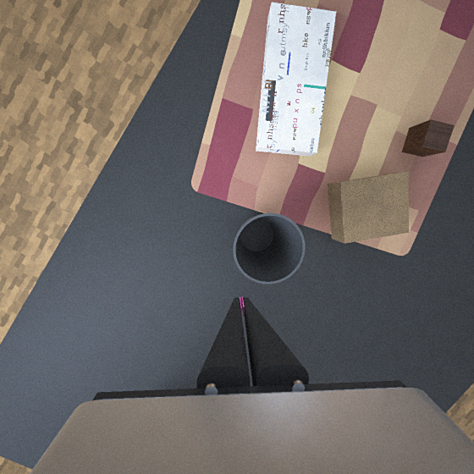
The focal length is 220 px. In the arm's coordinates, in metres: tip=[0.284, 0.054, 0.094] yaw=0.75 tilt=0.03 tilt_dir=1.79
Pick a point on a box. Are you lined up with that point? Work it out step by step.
Box: at (369, 207)
Where the gripper would land: (232, 247)
Offset right in the picture ≈ 0.202 m
Offset up in the picture ≈ 0.067 m
Picture right, in the arm's axes = (cos(yaw), sin(yaw)) = (cos(0.75), sin(0.75)) = (0.732, 0.682)
Picture up, in the arm's axes = (-sin(yaw), cos(yaw)) = (-0.682, 0.732)
Move = offset right × picture right + offset up × picture up = 0.202 × (0.732, 0.682) + 0.067 × (-0.682, 0.732) = (0.102, 0.187) m
Goal = tip + move = (0.284, 0.054) + (0.102, 0.187) = (0.386, 0.241) m
Distance to move = √(0.102² + 0.187²) = 0.213 m
Lined up (within 0.02 m)? 0.213 ≥ 0.02, so no
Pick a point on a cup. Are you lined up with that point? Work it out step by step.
Cup: at (268, 248)
Where the gripper would land: (232, 247)
Offset right in the picture ≈ 0.059 m
Offset up in the picture ≈ 0.001 m
Picture right, in the arm's axes = (cos(yaw), sin(yaw)) = (cos(0.75), sin(0.75)) = (0.732, 0.682)
Picture up, in the arm's axes = (-sin(yaw), cos(yaw)) = (-0.682, 0.732)
Move = offset right × picture right + offset up × picture up = 0.059 × (0.732, 0.682) + 0.001 × (-0.682, 0.732) = (0.043, 0.041) m
Goal = tip + move = (0.284, 0.054) + (0.043, 0.041) = (0.327, 0.095) m
Distance to move = √(0.043² + 0.041²) = 0.059 m
Lined up (within 0.02 m)? 0.059 ≥ 0.02, so no
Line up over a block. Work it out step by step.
Block: at (427, 138)
Where the gripper would land: (232, 247)
Offset right in the picture ≈ 0.280 m
Offset up in the picture ≈ 0.166 m
Picture right, in the arm's axes = (cos(yaw), sin(yaw)) = (cos(0.75), sin(0.75)) = (0.732, 0.682)
Picture up, in the arm's axes = (-sin(yaw), cos(yaw)) = (-0.682, 0.732)
Move = offset right × picture right + offset up × picture up = 0.280 × (0.732, 0.682) + 0.166 × (-0.682, 0.732) = (0.092, 0.312) m
Goal = tip + move = (0.284, 0.054) + (0.092, 0.312) = (0.376, 0.366) m
Distance to move = √(0.092² + 0.312²) = 0.325 m
Lined up before the move (within 0.02 m)? 0.325 ≥ 0.02, so no
